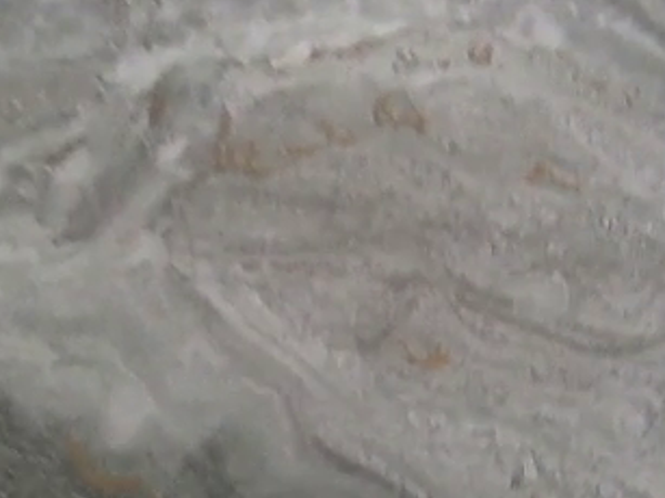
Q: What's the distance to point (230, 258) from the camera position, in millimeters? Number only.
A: 202
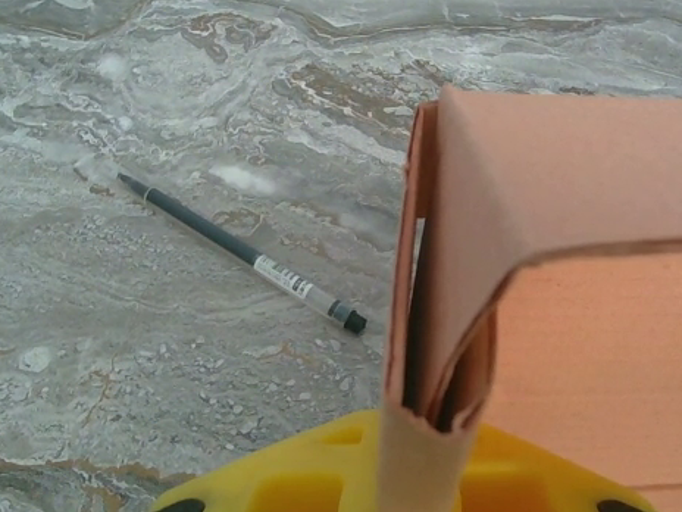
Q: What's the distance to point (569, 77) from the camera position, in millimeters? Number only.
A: 349
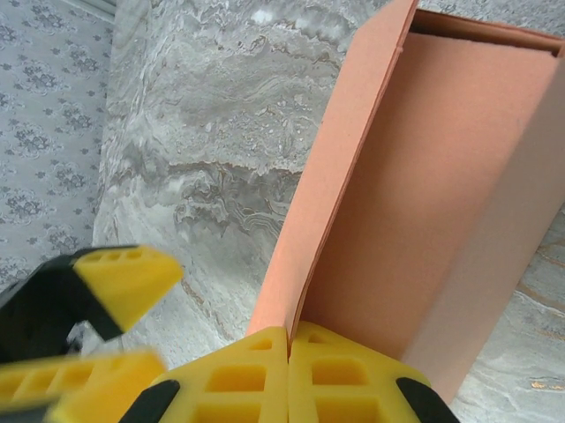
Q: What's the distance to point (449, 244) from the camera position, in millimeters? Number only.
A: 72
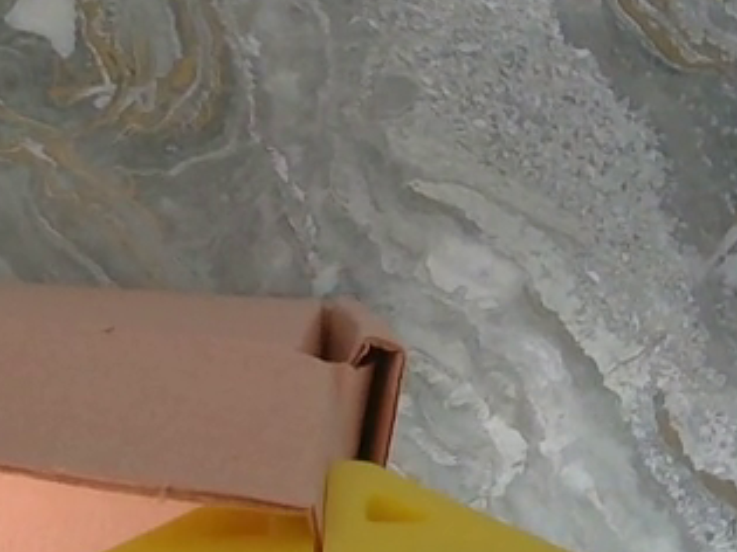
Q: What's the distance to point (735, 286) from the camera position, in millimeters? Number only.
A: 239
